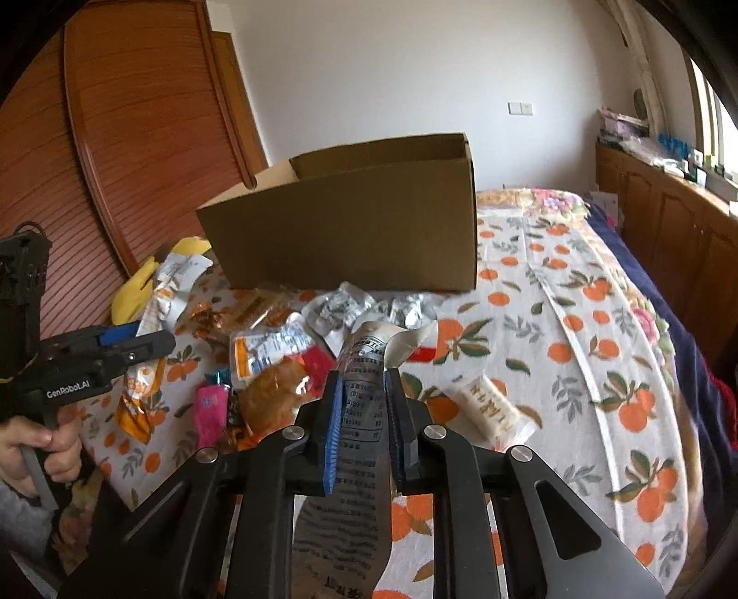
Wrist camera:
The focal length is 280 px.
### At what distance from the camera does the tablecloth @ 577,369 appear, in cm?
Close to 16 cm.

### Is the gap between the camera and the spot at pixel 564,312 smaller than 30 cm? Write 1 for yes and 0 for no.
1

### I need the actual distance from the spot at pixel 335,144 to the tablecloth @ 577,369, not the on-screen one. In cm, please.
Somewhere around 216 cm.

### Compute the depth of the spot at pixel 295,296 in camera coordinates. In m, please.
Close to 0.31 m.

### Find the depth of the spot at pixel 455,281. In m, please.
Roughly 0.25 m.

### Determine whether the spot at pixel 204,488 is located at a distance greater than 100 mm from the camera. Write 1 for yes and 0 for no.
0

